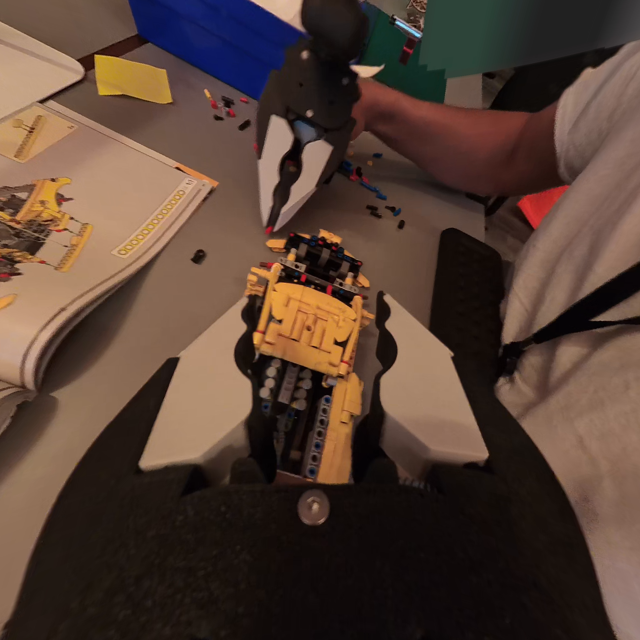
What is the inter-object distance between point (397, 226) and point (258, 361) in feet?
0.936

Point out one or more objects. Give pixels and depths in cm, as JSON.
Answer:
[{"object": "open instruction booklet", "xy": [104, 207], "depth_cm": 25.7}, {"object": "red pin", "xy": [268, 230], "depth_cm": 29.8}, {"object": "blue box", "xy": [214, 34], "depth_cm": 34.8}]

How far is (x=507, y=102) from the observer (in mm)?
1007

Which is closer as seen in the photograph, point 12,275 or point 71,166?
point 12,275

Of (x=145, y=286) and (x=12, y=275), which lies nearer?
(x=12, y=275)

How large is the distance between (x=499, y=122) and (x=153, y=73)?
0.462 m

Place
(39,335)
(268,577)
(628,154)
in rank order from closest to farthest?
(268,577) → (39,335) → (628,154)

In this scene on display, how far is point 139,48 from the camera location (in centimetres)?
37.3

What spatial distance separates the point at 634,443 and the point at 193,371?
28.0 centimetres

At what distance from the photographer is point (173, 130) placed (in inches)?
12.89

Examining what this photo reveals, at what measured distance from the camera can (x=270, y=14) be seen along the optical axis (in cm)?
31.1

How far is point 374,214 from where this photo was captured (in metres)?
0.374

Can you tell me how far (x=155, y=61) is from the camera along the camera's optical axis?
0.372 m

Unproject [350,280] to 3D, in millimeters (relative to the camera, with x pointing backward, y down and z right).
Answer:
(-280, -41, 32)

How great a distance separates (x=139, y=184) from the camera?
11.02 inches

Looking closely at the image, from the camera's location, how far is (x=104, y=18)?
0.376 metres

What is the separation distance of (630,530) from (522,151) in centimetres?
40.1

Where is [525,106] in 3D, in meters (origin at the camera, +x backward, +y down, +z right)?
(-0.938, -0.746, 0.717)
